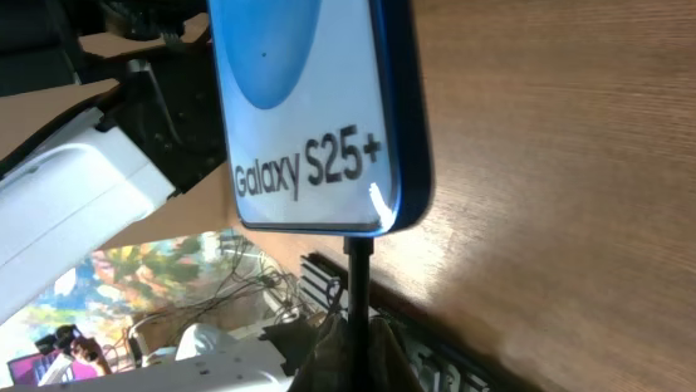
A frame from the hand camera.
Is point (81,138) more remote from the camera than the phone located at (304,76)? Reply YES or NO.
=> YES.
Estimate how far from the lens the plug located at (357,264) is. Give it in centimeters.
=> 10 cm.
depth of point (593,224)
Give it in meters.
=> 0.29 m.
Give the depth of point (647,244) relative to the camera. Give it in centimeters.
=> 26 cm.
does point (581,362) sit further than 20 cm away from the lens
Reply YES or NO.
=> YES.
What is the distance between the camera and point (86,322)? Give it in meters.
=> 2.47 m.
